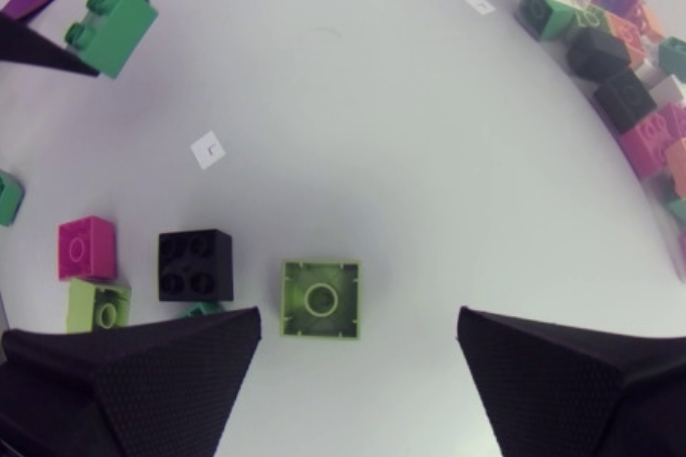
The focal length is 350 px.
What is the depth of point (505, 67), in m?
0.179
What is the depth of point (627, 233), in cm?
15.9
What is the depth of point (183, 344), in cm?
6.1
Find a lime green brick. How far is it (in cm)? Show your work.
Location: (321, 283)
Endpoints: (319, 336), (321, 260)
Span in the image = sqrt((321 - 319)^2 + (336 - 260)^2) = 76 px
Real span ≈ 3.1 cm
Distance = focal length * real span / span in the image = 350 * 3.1 / 76 = 14.3 cm
